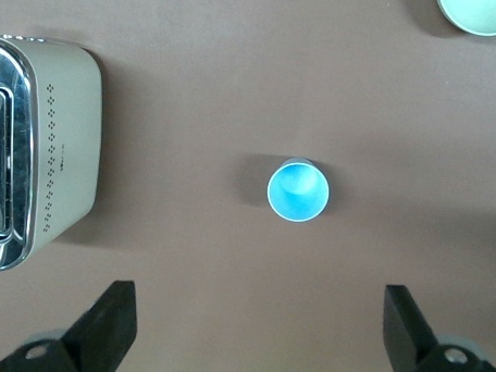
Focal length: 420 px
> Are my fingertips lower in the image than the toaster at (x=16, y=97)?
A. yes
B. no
A.
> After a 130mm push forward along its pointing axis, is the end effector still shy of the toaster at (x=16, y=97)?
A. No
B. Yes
B.
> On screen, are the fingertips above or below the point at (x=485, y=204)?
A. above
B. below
B.
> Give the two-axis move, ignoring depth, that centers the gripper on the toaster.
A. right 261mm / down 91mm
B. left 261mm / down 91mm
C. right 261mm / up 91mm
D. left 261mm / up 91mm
D.
